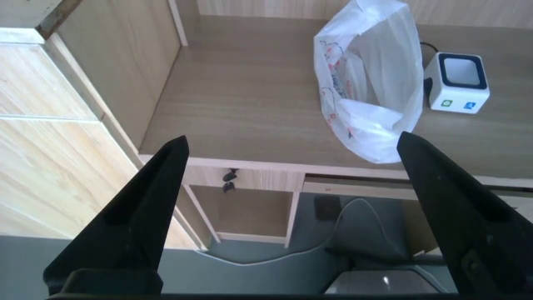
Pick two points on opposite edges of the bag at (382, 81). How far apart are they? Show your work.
Physical size ~ 18.4 cm
Endpoints: (318, 81), (422, 81)
Size in pixels = 422 - 318 = 104 px
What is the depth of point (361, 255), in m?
1.116
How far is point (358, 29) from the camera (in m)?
0.628
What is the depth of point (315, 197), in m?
1.258
